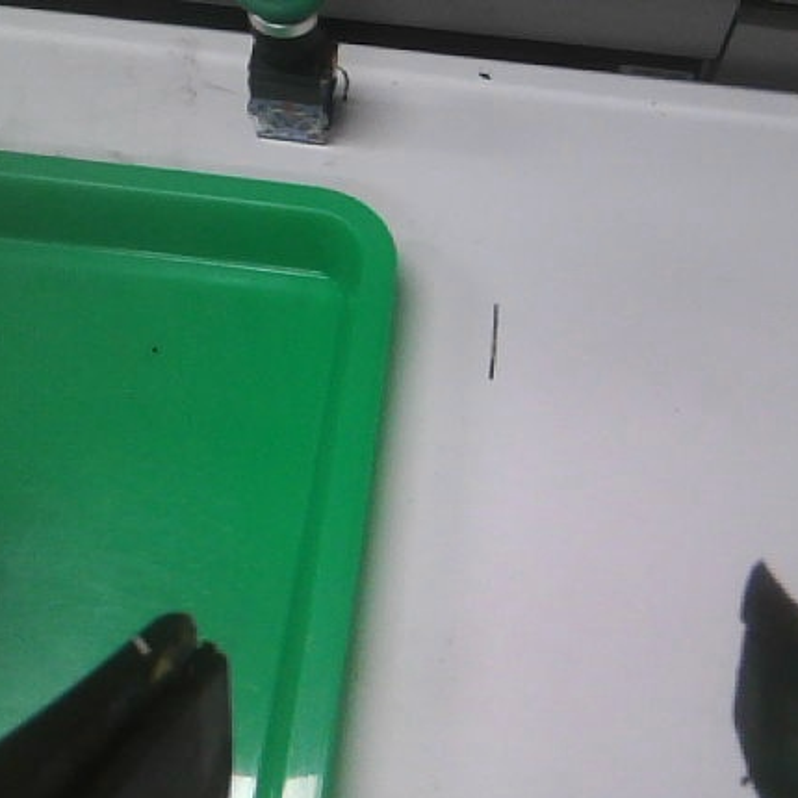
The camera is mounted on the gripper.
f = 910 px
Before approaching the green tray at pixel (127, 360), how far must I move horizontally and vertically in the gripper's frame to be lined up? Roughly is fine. left by 0.14 metres and down by 0.03 metres
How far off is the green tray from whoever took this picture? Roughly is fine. ~0.36 metres
